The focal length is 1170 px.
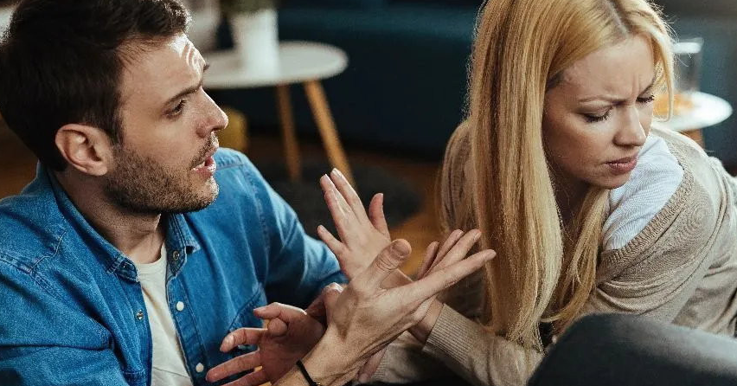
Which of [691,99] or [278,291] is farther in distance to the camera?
[691,99]

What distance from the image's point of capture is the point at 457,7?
16.0ft

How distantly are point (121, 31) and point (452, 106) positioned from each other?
3.04m

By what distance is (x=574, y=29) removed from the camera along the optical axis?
1329mm

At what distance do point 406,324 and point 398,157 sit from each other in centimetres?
333

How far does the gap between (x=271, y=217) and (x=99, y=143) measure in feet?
1.10

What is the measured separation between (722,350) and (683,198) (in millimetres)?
583

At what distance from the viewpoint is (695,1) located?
4348 mm

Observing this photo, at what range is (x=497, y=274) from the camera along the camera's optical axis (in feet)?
4.83

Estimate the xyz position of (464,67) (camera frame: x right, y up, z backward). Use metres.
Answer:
(0.34, 0.45, -4.22)

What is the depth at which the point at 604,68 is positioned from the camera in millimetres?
1336

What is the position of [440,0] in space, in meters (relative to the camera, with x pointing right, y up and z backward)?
(0.31, 0.83, -5.06)

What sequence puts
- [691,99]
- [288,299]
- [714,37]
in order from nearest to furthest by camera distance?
[288,299] < [691,99] < [714,37]

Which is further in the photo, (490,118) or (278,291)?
(278,291)

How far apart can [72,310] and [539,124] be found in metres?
0.58

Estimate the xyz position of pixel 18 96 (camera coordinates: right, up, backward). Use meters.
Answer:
(-0.41, 0.11, -1.37)

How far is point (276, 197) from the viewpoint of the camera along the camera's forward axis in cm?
168

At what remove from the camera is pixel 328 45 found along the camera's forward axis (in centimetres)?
478

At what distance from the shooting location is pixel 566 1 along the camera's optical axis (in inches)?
52.6

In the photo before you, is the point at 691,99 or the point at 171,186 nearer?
the point at 171,186

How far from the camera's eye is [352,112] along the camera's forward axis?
188 inches

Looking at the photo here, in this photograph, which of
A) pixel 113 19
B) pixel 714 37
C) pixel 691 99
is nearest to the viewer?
pixel 113 19

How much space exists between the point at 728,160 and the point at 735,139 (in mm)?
79
